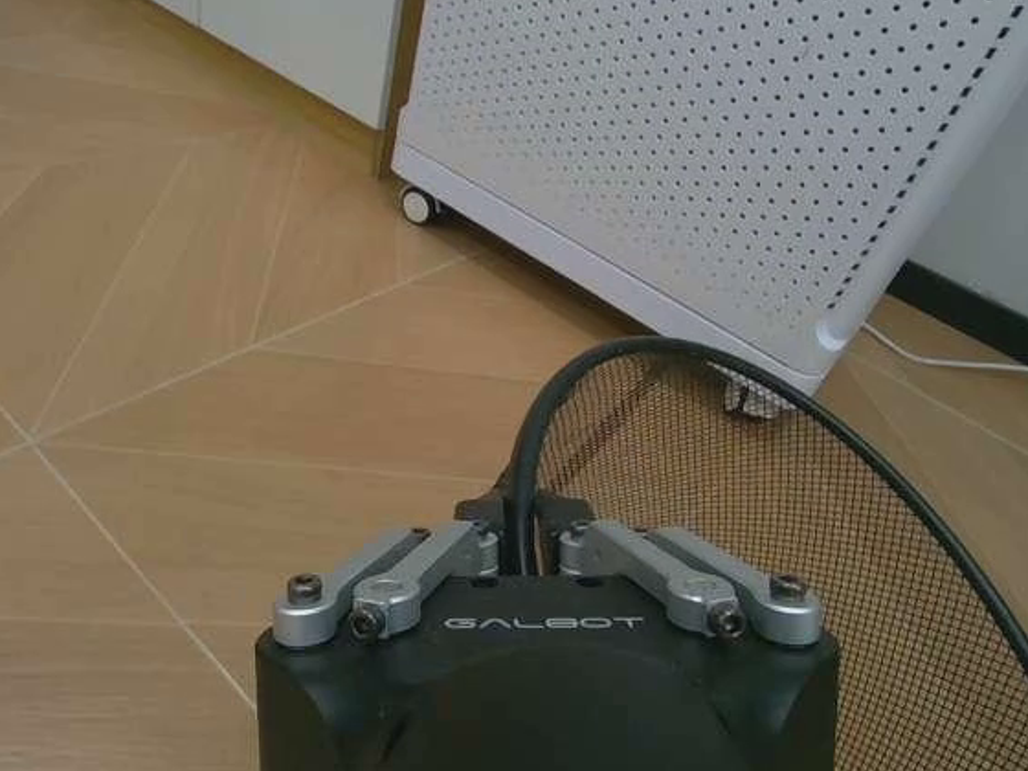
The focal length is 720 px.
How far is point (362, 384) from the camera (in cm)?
68.0
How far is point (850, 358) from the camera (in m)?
0.924
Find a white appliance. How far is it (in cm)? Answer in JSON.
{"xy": [720, 100], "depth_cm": 62.9}
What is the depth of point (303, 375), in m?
0.671
